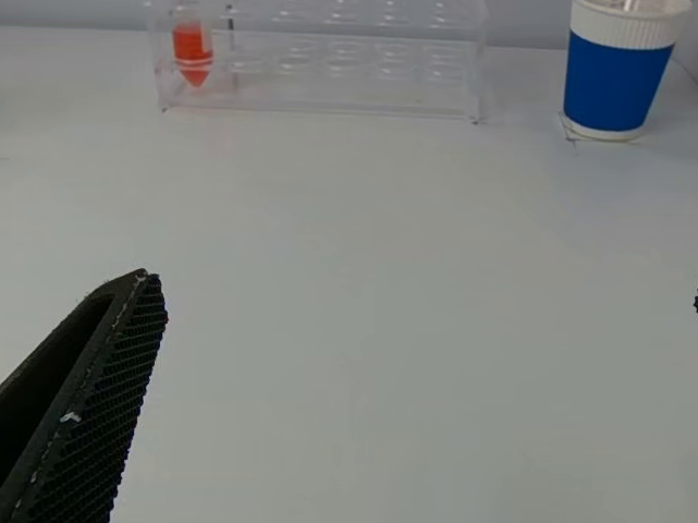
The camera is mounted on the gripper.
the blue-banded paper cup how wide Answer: About 6.3 cm.
